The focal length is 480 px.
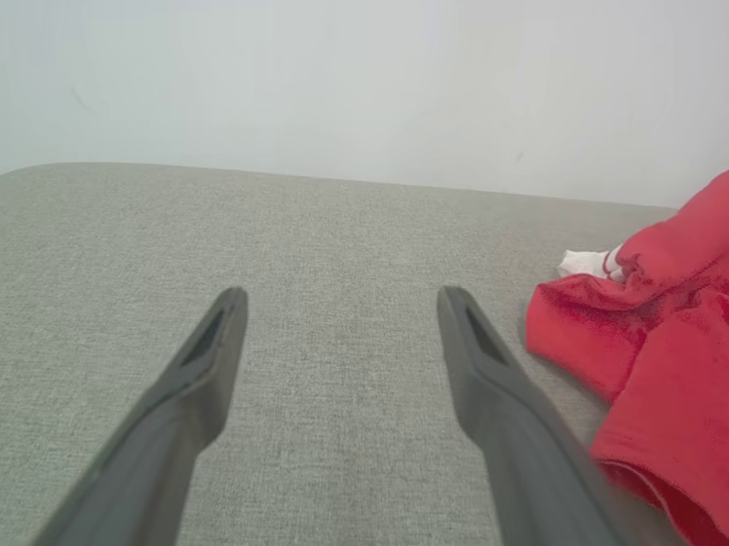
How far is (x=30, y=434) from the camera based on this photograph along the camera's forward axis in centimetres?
19.2

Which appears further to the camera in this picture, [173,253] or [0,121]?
[0,121]

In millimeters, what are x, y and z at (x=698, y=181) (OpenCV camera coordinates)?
(478, -131, 690)

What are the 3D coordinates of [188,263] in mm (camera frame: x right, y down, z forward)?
(-115, -6, 303)

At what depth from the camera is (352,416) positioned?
22.1 cm

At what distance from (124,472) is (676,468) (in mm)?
204

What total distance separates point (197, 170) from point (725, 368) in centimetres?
44.4

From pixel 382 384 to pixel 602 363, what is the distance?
0.379 feet

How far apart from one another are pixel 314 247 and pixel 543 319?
157mm

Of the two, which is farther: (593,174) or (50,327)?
(593,174)

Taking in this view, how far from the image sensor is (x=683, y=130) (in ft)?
2.15

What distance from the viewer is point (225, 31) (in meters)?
0.56

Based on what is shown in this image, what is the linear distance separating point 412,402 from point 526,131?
1.715 feet

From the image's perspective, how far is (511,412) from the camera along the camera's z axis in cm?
8.0

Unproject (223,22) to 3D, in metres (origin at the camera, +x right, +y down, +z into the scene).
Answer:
(-0.168, -0.300, 0.558)

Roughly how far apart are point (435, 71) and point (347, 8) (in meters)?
0.13

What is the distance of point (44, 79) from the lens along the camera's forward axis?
567 millimetres

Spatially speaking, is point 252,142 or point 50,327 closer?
point 50,327

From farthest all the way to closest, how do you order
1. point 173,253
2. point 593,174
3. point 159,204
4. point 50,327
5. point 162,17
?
point 593,174, point 162,17, point 159,204, point 173,253, point 50,327

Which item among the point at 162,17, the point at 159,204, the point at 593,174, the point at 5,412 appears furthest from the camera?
the point at 593,174

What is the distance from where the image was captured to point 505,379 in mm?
85

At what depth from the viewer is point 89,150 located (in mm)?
614

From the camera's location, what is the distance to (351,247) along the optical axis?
1.110ft
